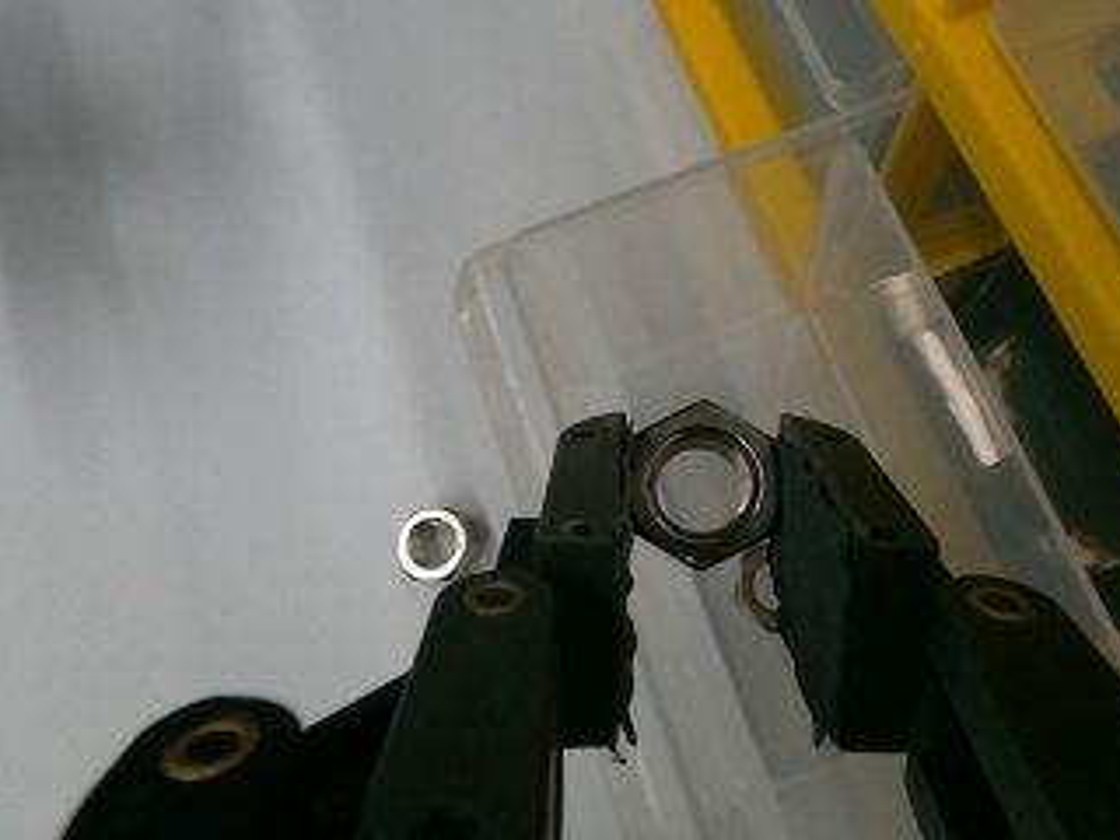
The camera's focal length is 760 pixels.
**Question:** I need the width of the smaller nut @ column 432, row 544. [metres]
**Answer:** ~0.021 m

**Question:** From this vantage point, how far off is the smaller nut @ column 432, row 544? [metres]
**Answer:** ~0.229 m

